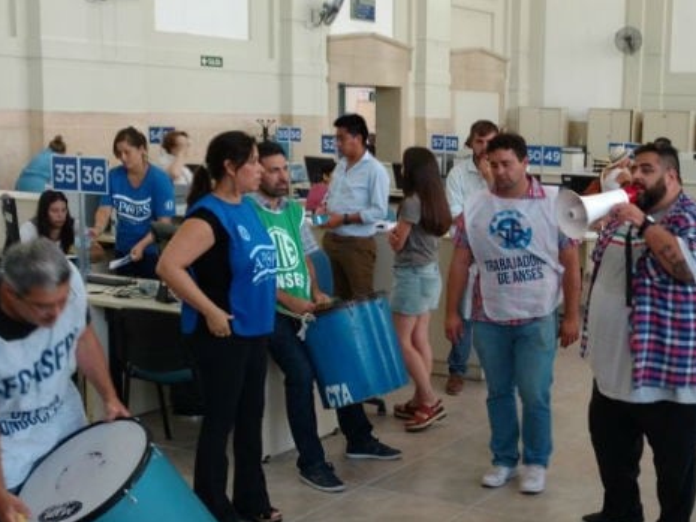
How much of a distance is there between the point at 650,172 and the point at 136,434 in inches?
78.1

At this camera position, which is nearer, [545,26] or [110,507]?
[110,507]

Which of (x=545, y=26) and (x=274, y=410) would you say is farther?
(x=545, y=26)

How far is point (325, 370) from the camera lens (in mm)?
4791

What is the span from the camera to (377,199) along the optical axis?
19.4ft

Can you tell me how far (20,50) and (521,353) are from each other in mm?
7879

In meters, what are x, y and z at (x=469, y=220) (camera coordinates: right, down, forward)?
(0.53, -0.18, 4.65)

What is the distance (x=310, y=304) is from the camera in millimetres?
4699

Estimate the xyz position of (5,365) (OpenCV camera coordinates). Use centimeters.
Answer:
(-91, 28, 287)

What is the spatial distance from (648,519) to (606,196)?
5.42ft

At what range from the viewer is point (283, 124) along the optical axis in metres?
14.4

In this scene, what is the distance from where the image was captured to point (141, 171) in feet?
21.0

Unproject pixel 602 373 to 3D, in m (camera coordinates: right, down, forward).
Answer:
(0.94, 0.41, 3.91)

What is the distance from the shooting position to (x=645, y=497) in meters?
4.71

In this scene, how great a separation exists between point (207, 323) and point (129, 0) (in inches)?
341

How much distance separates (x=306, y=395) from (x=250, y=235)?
109cm

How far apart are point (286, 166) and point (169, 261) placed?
1.05 metres

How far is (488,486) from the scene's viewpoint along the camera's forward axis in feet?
15.9

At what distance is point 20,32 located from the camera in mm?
10841

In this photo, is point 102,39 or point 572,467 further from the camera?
point 102,39

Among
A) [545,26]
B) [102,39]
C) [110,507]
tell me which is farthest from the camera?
[545,26]

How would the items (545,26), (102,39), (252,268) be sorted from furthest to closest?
(545,26) → (102,39) → (252,268)

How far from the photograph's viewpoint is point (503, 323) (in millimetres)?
4603
